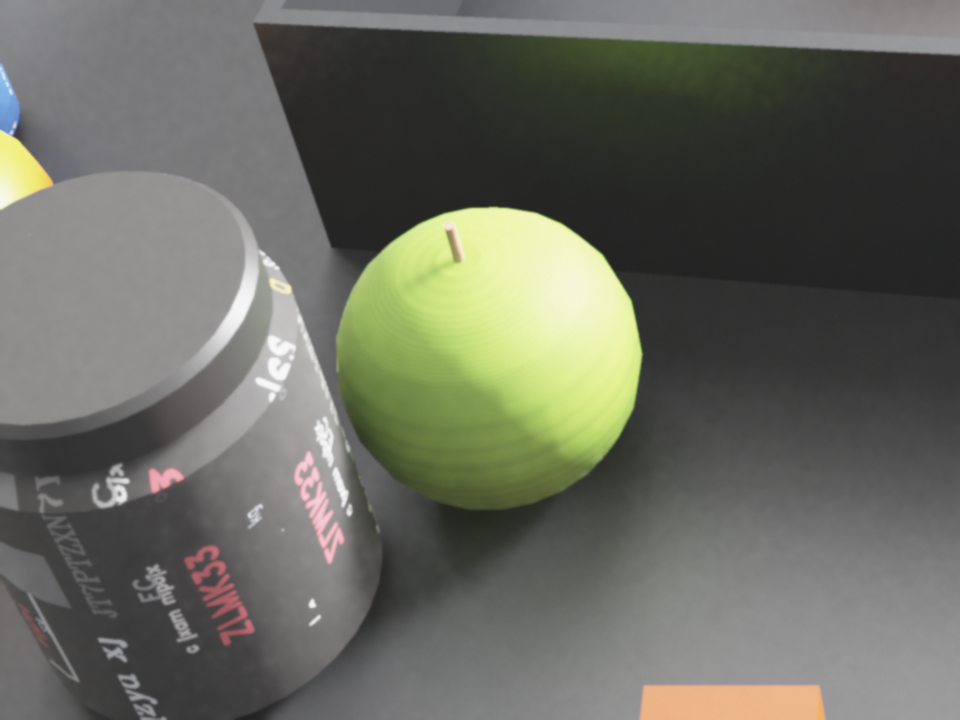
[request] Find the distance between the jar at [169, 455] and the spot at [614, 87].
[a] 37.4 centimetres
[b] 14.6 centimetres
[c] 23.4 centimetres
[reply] [b] 14.6 centimetres
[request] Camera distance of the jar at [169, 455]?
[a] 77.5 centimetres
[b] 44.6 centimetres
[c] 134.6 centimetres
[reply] [b] 44.6 centimetres
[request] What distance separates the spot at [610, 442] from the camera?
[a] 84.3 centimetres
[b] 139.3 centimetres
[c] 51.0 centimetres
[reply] [c] 51.0 centimetres
